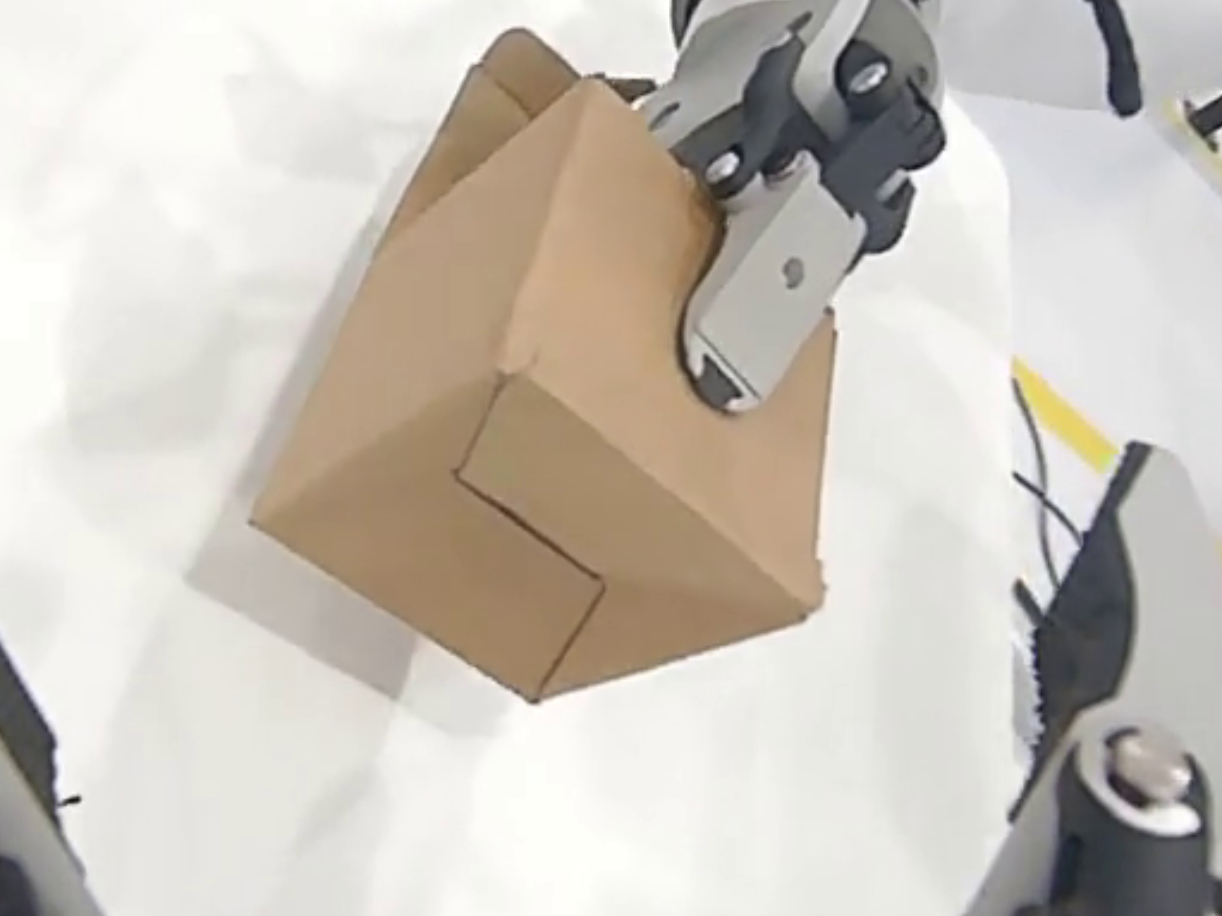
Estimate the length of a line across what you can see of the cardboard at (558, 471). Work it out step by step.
True span ≈ 10.2 cm
Endpoints: (448, 647), (716, 223)
Span in pixels = √((716 − 448)² + (647 − 223)²) = 502 px
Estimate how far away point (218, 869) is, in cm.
23.5
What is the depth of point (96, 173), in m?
0.29
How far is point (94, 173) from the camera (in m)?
0.29
